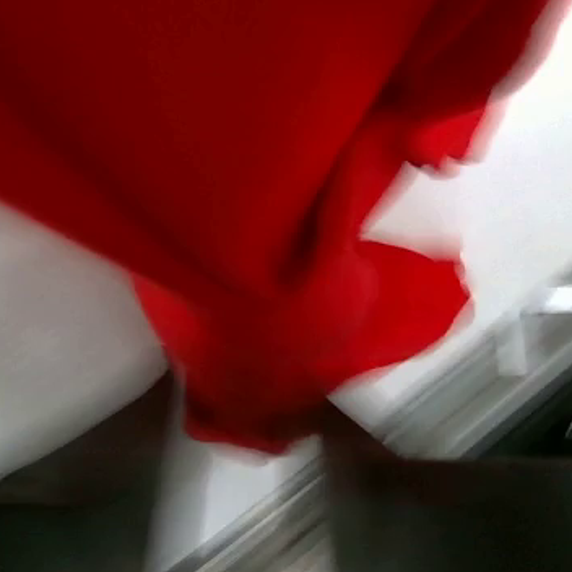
Advance the TCP 0.7 inches along its approach direction: would it remain short of the red cloth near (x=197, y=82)? Answer: yes
